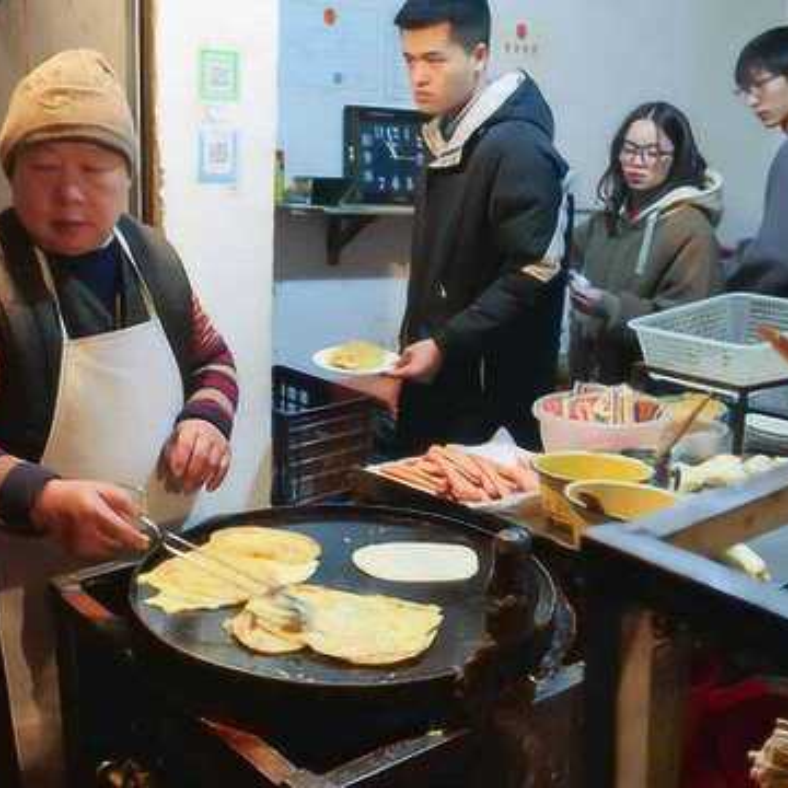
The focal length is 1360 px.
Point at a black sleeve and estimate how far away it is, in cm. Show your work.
Location: (515, 241)
Edge pixels: (473, 353), (548, 143)
Size in the image = sqrt((548 - 473)^2 + (353 - 143)^2) = 223 px
Actual size: about 56.6 cm
Depth = focal length * actual size / size in the image = 1360 * 56.6 / 223 = 345.2 cm
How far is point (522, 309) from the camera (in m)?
3.47
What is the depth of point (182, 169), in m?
3.53
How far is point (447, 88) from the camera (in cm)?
355.5
